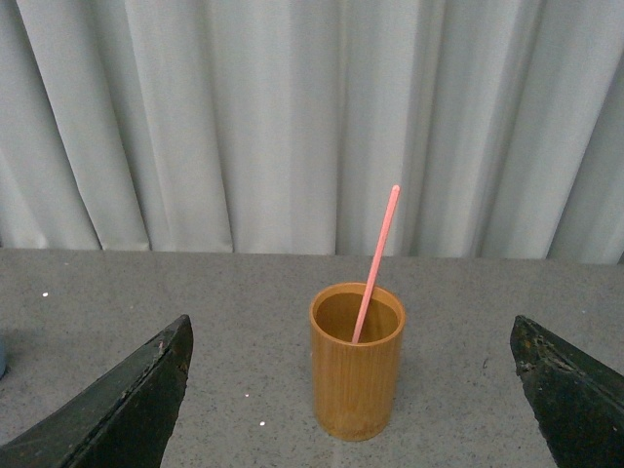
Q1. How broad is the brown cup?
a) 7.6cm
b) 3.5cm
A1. a

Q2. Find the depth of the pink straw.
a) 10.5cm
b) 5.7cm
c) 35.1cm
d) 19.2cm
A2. c

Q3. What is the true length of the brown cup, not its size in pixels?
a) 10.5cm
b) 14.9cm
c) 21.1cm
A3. b

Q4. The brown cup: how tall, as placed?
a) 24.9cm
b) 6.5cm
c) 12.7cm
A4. c

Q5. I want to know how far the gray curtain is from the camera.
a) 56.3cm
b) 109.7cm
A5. a

